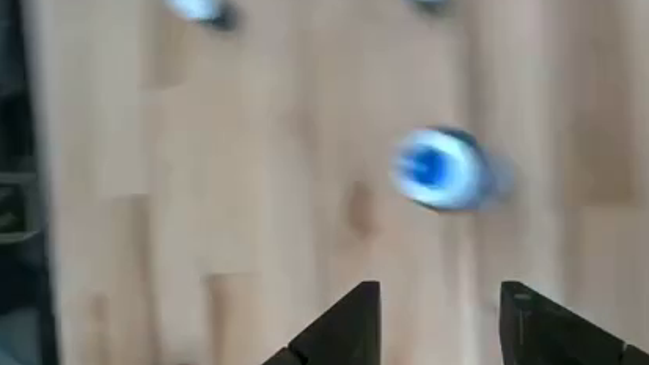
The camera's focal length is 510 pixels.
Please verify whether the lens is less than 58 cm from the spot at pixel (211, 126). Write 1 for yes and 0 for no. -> 1
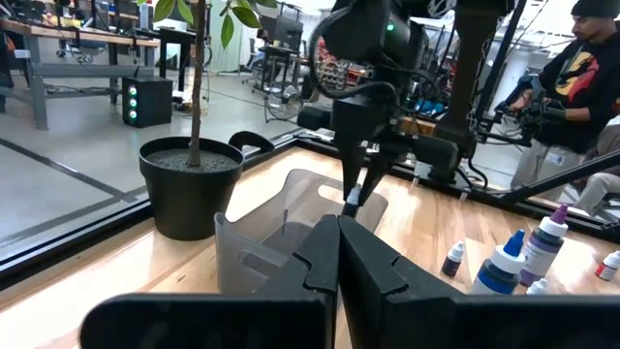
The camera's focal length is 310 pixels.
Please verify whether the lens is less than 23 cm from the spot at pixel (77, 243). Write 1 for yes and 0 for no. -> 0
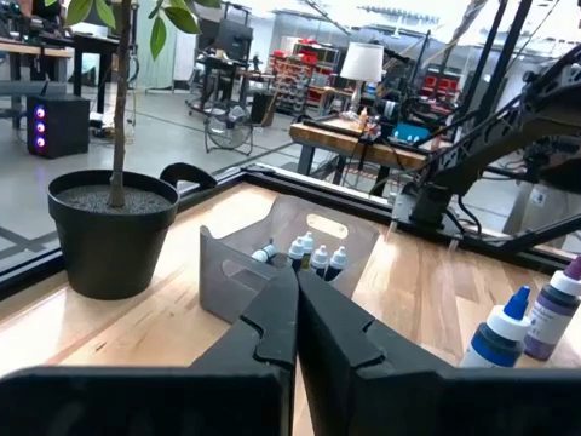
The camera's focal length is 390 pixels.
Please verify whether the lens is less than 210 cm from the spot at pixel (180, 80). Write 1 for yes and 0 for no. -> 0
